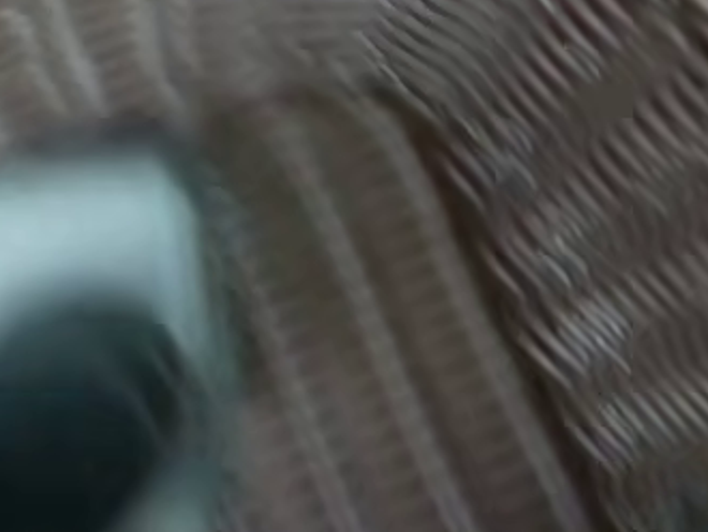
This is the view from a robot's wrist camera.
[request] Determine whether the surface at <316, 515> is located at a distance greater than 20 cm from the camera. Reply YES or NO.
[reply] YES
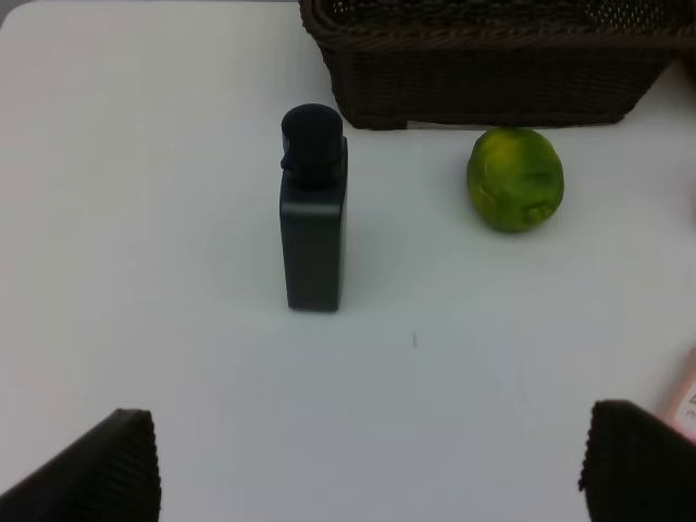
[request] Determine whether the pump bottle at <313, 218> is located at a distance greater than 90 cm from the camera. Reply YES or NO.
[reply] NO
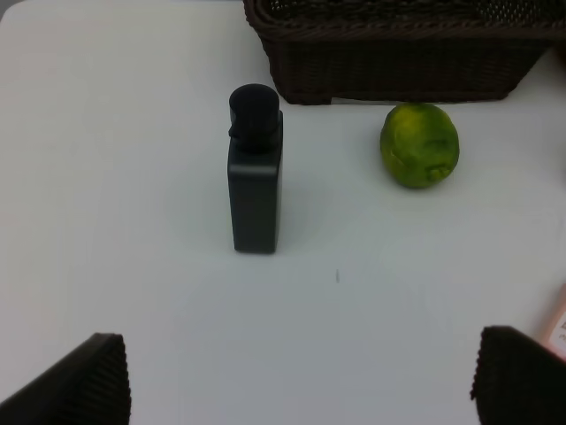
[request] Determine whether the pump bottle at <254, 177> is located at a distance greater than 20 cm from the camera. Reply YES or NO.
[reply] YES
